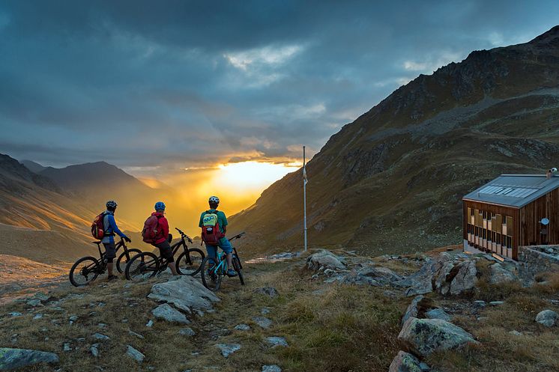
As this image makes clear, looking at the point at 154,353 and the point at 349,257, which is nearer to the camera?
the point at 154,353

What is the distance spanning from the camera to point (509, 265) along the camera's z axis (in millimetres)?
18562

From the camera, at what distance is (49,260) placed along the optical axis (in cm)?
3950

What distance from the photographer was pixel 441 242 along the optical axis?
152 feet

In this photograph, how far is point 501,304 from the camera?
966 cm

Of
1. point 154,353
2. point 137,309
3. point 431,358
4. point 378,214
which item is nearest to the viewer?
point 431,358

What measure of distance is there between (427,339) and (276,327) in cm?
436

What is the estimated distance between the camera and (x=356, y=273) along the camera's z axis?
1540 centimetres

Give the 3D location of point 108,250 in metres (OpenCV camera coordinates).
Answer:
(-7.11, 2.68, 13.90)

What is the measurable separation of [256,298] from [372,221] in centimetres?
5807

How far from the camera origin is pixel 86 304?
9.66 metres

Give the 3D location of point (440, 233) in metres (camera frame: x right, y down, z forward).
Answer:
(24.19, 7.10, 50.34)

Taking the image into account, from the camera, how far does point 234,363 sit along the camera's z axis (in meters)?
7.45

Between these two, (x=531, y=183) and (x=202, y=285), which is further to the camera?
(x=531, y=183)

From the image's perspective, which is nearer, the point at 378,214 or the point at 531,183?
the point at 531,183

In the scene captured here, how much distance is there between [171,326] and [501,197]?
1204 inches

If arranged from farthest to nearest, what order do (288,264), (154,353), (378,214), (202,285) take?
(378,214) > (288,264) > (202,285) > (154,353)

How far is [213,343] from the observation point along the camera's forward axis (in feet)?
28.2

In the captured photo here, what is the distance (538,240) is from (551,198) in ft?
11.1

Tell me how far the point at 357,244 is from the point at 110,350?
174ft

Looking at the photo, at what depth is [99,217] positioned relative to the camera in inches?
540

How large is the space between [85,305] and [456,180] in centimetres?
7149

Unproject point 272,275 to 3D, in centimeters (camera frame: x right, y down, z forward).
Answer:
(-39, 491, 1842)
